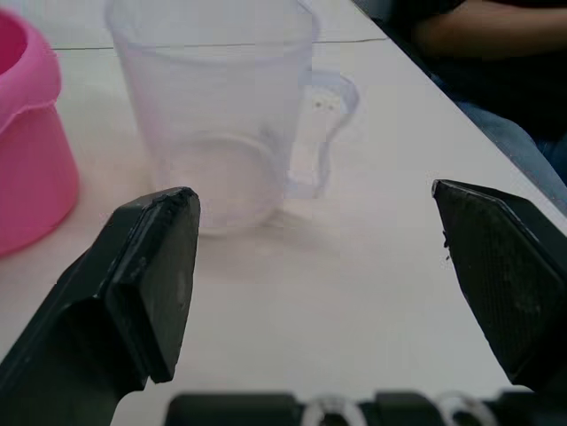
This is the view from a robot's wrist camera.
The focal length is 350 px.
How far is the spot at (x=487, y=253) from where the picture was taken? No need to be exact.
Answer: 7 cm.
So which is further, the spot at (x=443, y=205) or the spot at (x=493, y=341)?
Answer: The spot at (x=443, y=205).
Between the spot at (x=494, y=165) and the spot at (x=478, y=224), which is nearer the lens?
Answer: The spot at (x=478, y=224).
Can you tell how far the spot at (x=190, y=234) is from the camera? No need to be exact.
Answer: 9 cm.
